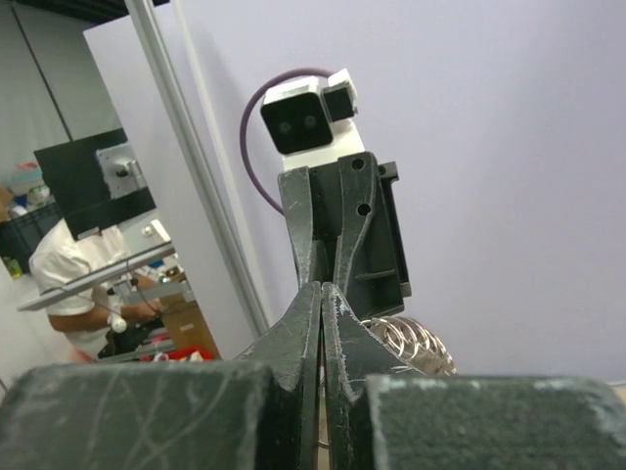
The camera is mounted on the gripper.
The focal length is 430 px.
Q: Compared with point 57,68, is point 518,89 closer to the camera? Answer yes or no.
A: Yes
Q: Less than 50 cm from the camera: is that where point 350,168 is? Answer yes or no.
A: Yes
Q: does point 57,53 exceed 600 cm in distance from the camera
Answer yes or no.
A: No
Q: Tell me the distance between the camera and point 514,182. (in centimeters)
A: 72.4
Q: Can you tell how far point 483,118 is from the camera? (in centimeters)
A: 70.3
Q: How far is point 579,198 from where the picture was taken? (in centimeters)
A: 71.3
